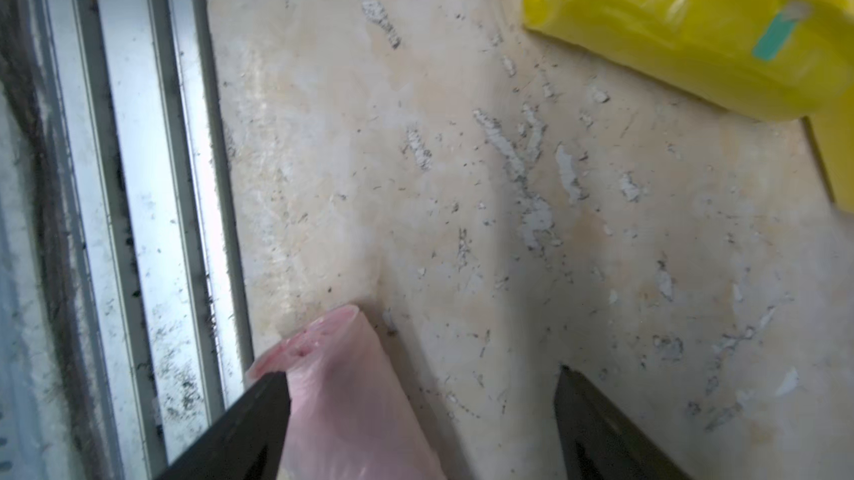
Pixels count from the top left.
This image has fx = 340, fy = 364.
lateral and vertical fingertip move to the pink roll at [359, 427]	Left by 2.2cm / down by 4.7cm
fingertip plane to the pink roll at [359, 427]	1.9cm
